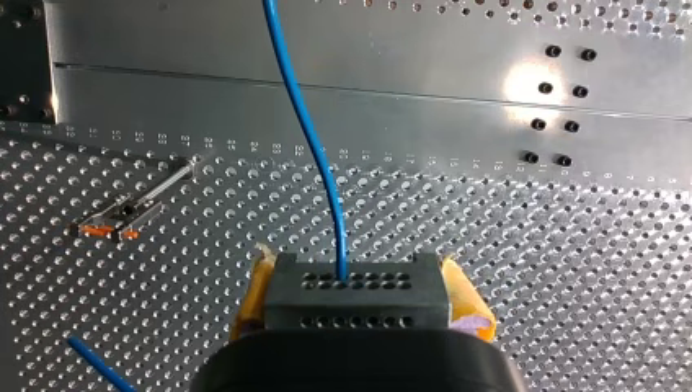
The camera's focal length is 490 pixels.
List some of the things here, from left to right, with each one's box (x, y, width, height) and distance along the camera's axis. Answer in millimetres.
- black metal plate: [0, 0, 55, 124], 408 mm
- black screw: [0, 105, 16, 13], 417 mm
- metal clamp: [69, 160, 125, 83], 319 mm

